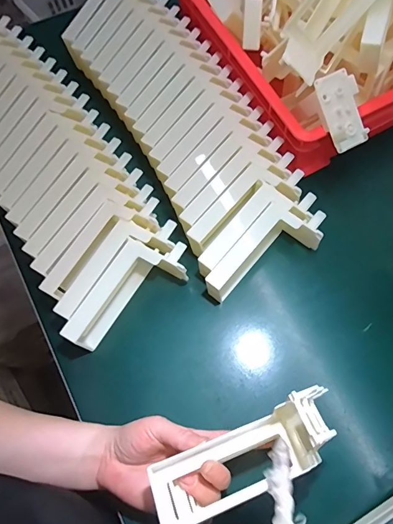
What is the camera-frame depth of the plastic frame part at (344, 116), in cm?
40.3
